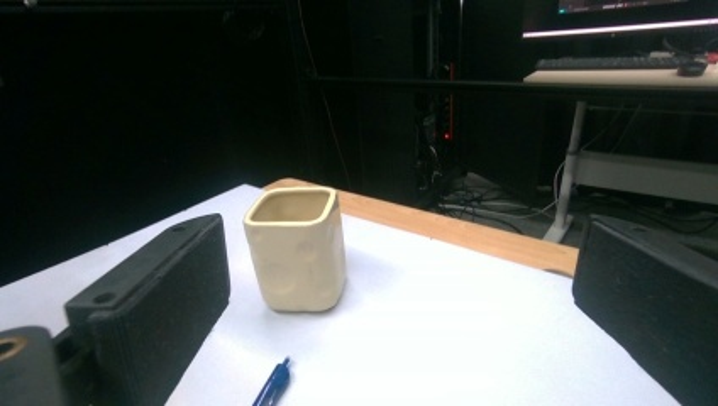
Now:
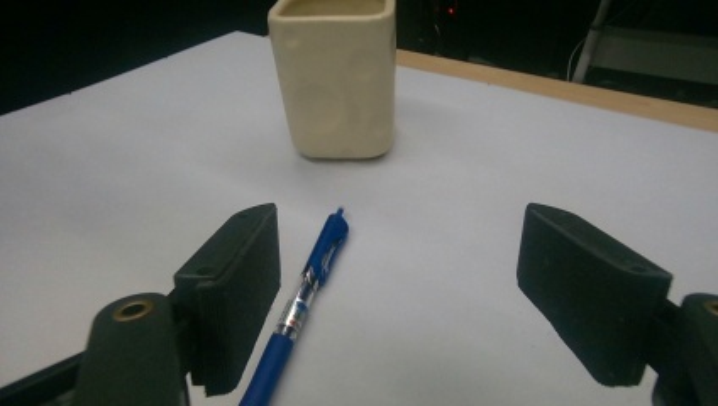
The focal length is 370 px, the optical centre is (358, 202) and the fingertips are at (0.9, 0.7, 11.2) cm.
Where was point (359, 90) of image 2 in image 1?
[306, 267]
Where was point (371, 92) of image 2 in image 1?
[315, 267]
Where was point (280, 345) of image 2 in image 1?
out of view
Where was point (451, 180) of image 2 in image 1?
[378, 330]
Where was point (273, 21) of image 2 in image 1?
[245, 223]
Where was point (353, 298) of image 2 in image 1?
out of view
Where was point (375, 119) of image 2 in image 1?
[320, 285]
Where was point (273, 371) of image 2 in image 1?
out of view
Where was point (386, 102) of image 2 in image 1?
[329, 272]
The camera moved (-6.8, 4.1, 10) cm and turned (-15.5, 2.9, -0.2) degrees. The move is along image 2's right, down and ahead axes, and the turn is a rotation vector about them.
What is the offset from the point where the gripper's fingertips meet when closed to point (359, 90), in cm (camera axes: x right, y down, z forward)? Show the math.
In image 1: (306, 267)
Lens distortion: small
With the camera's turn undone = (306, 267) rotated by (15.5, -2.9, 0.2) degrees = (287, 166)
Disparity in y = 166 − 90 = 76 px
Pixels from centre = 166 − 202 = -36 px
Depth = (focal length × move down − pixels from centre × move ahead) ÷ disparity = (370 × 4.1 − (-36) × 10) ÷ 76 = (1517 − (-360)) ÷ 76 = 1877 ÷ 76 = 24.7 cm
Right of the camera = (x − centre x) × depth ÷ focal length = (359 − 358) × 24.7 ÷ 370 = 0.1 cm
Down from the camera = (y − centre y) × depth ÷ focal length = (90 − 202) × 24.7 ÷ 370 = -7.5 cm
Offset = (right, down, depth) − fingertips = (0.1, -7.5, 24.7) − (0.9, 0.7, 11.2) = (-0.8, -8.2, 13.5) cm
Would the fingertips close on that exact spot? no
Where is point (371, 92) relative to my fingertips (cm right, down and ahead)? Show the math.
In image 1: (315, 267)
Lens distortion: small
With the camera's turn undone = (315, 267) rotated by (15.5, -2.9, 0.2) degrees = (296, 166)
Disparity in x = 296 − 371 = -75 px
Pixels from centre = 296 − 358 = -62 px
Depth = (focal length × move right − pixels from centre × move ahead) ÷ disparity = (370 × (-6.8) − (-62) × 10) ÷ (-75) = (-2516 − (-620)) ÷ (-75) = -1896 ÷ (-75) = 25.3 cm
Right of the camera = (x − centre x) × depth ÷ focal length = (371 − 358) × 25.3 ÷ 370 = 0.9 cm
Down from the camera = (y − centre y) × depth ÷ focal length = (92 − 202) × 25.3 ÷ 370 = -7.5 cm
Offset = (right, down, depth) − fingertips = (0.9, -7.5, 25.3) − (0.9, 0.7, 11.2) = (0.0, -8.2, 14.1) cm
Would the fingertips close on that exact spot? no
